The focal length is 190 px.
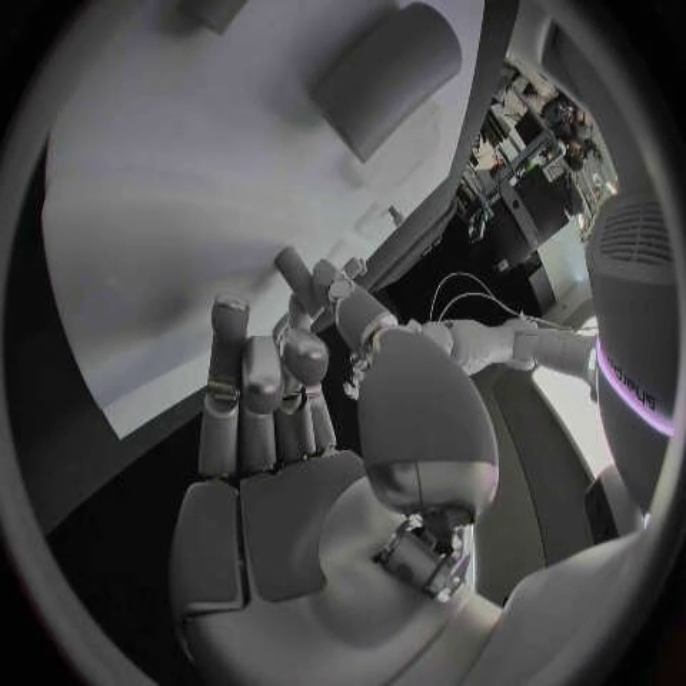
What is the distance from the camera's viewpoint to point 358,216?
17.7cm

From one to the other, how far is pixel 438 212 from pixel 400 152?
46.4 cm

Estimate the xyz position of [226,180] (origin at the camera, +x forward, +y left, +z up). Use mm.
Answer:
(63, 47, 55)

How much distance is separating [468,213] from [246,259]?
141.5cm

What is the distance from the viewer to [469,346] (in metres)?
0.36

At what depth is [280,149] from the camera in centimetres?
7.0

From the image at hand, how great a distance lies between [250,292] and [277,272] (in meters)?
0.03

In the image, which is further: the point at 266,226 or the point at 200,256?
the point at 266,226

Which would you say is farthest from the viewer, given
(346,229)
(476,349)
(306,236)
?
(476,349)

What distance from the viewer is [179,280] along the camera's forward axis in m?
0.08

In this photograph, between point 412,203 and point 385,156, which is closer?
point 385,156

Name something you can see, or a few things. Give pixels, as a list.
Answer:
- white board [157, 215]

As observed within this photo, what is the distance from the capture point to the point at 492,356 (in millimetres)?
377

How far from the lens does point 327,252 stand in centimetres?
19.8

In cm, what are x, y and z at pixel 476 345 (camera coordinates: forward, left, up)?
(36.3, -31.3, -0.9)

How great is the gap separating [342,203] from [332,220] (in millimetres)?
16

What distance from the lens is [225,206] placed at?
0.07 meters

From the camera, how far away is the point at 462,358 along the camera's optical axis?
1.167 feet
